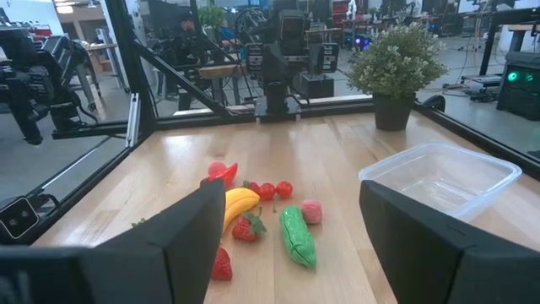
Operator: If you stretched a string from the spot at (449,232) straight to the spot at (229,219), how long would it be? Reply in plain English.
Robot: About 320 mm, straight-line.
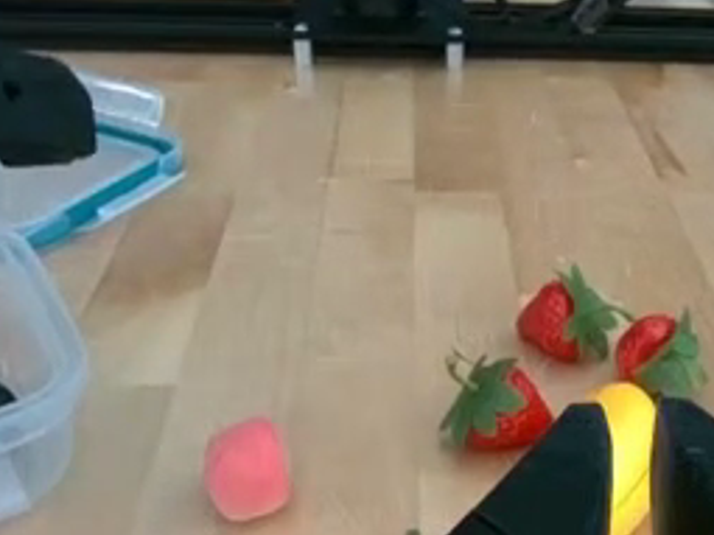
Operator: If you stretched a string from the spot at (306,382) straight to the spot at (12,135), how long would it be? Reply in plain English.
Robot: About 156 mm, straight-line.
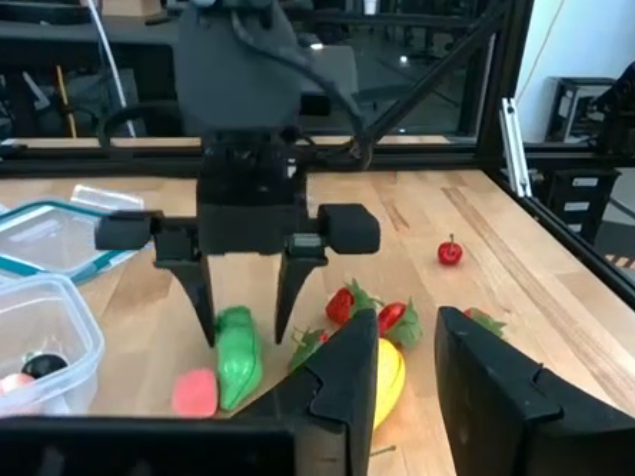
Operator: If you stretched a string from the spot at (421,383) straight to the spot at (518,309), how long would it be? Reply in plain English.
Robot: About 137 mm, straight-line.
